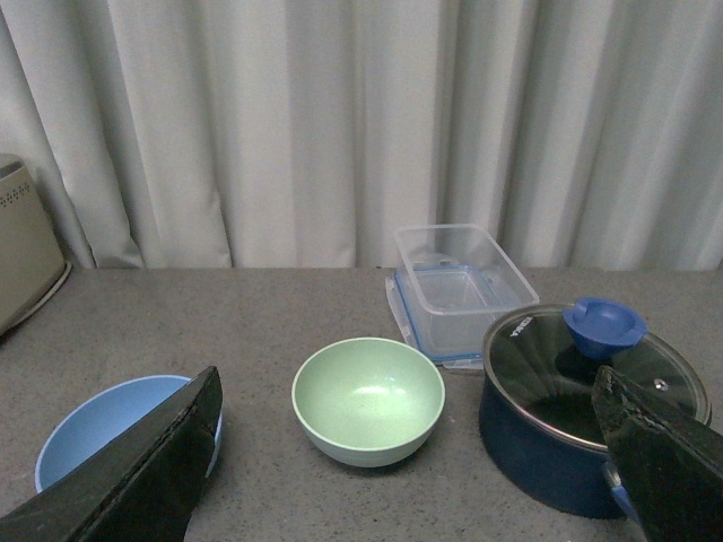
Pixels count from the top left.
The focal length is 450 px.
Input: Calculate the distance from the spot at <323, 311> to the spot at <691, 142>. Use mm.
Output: 548
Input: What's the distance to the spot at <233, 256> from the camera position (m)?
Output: 0.699
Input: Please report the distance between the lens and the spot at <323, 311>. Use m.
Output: 0.596
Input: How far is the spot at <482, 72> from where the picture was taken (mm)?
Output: 574
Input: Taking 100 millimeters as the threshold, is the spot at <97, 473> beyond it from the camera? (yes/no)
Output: No
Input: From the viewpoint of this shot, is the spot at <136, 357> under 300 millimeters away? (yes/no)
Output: No
